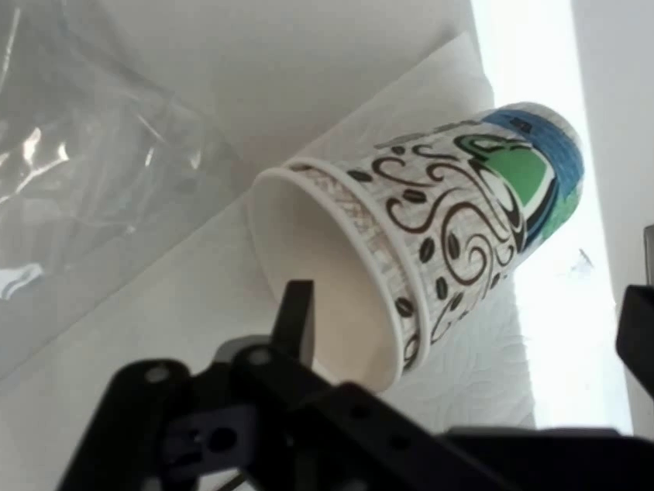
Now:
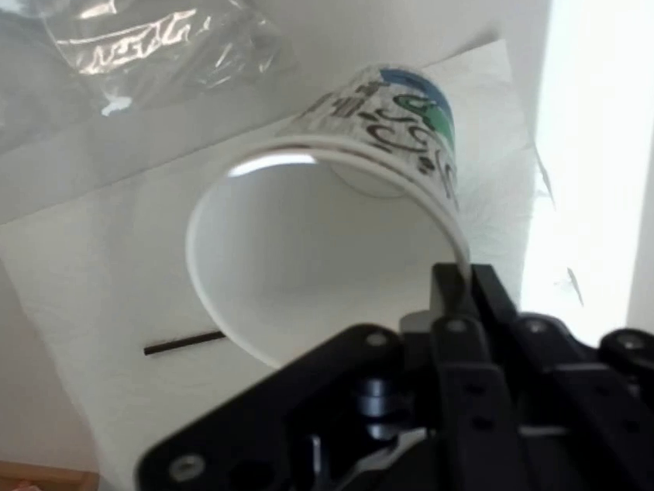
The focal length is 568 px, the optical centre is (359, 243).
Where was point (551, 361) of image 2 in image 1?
on the gripper
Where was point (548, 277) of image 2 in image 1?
[538, 291]
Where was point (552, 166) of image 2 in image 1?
hidden
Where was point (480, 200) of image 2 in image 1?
hidden
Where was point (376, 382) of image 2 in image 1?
on the gripper
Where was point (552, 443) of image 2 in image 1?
on the gripper
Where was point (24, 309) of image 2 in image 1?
out of view
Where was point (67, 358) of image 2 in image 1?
out of view
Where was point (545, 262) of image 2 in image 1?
[532, 277]
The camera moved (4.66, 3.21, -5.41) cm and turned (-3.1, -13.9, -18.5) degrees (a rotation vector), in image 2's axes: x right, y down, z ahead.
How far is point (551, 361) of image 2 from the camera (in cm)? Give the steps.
Same point in image 1: it moves with the camera, so can't triangulate
Depth: about 11.2 cm
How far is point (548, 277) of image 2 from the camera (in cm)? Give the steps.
Same point in image 1: (538, 291)
Lens distortion: small
With the camera's turn undone = (538, 291) rotated by (3.1, 13.9, 18.5) degrees = (678, 348)
Disparity in x = 678 - 548 = 130 px
Pixels from centre = 678 - 359 = 319 px
Depth = (focal length * move right - pixels from centre * move ahead) / disparity = (568 * 4.66 - 319 * (-5.41)) / 130 = (2646.88 - (-1725.79)) / 130 = 4372.67 / 130 = 33.6 cm
